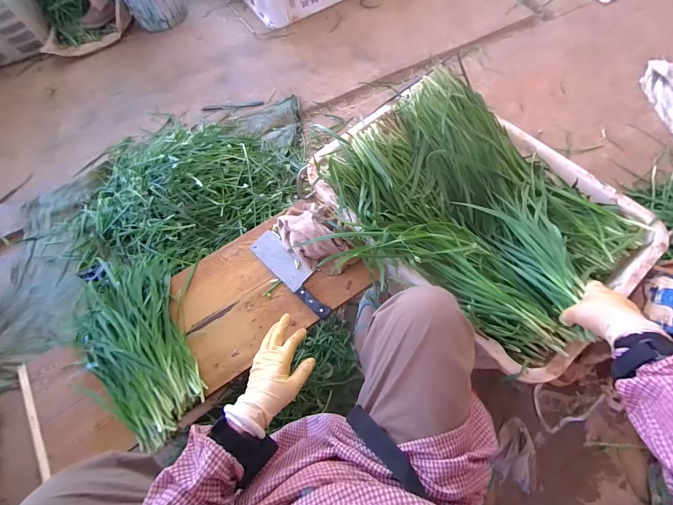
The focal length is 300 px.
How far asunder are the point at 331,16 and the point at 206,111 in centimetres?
83.5

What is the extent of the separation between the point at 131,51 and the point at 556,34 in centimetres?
196.9

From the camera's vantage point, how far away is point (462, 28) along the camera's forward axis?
1.415m

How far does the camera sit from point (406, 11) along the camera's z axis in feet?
4.857

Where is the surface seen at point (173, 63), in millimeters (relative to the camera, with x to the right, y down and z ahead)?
(-741, -856, 1364)

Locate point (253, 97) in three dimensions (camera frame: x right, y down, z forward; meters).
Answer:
(-0.359, -0.670, 1.297)

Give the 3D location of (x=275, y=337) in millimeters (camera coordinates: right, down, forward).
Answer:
(-107, 149, 524)

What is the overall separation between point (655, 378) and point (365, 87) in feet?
4.380

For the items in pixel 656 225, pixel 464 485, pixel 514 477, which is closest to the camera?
pixel 464 485

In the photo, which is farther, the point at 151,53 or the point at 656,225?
the point at 151,53

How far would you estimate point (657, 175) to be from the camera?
1.029 metres

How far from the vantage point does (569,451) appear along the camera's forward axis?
2.512ft

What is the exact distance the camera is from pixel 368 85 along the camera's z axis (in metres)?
1.325

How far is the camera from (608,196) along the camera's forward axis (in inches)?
25.66

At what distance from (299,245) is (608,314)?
0.551 metres

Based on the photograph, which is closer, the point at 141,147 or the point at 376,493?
the point at 376,493

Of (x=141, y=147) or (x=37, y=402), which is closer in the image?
(x=37, y=402)

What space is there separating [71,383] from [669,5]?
8.763 ft

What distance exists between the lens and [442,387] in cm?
43.0

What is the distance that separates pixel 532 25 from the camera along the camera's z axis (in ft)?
4.583

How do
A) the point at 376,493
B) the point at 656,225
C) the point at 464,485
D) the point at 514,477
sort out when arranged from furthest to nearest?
the point at 514,477 → the point at 656,225 → the point at 464,485 → the point at 376,493

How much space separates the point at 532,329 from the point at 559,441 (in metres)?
0.488

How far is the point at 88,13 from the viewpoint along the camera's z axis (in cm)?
144.1
